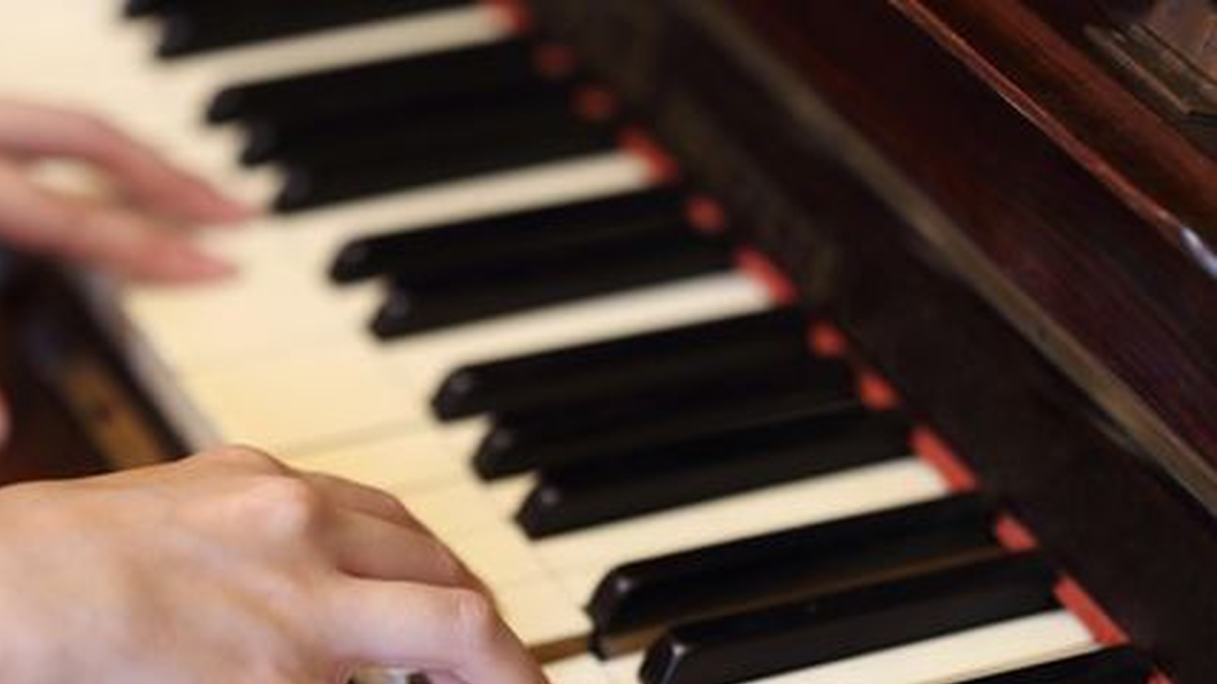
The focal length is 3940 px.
The range from the camera to the white key located at [391, 374] is 89 centimetres.
